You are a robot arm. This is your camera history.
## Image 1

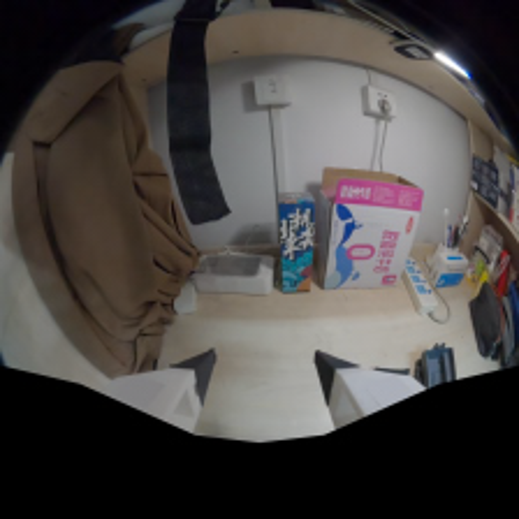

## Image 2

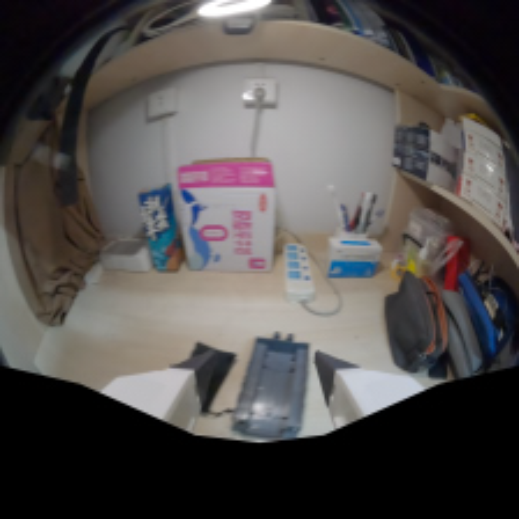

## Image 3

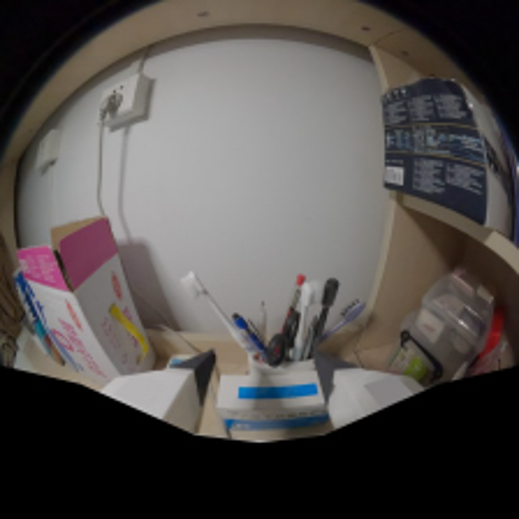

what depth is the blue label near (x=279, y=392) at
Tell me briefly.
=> Its depth is about 19.0 cm.
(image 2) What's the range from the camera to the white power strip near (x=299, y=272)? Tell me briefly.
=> Somewhere near 48.7 cm.
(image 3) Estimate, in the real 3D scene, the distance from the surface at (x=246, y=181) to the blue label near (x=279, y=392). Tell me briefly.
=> Roughly 28.8 cm.
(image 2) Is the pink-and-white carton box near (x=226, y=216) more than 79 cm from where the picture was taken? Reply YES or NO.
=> NO.
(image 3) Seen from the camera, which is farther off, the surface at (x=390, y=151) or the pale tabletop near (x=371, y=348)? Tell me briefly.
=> The pale tabletop near (x=371, y=348), by depth.
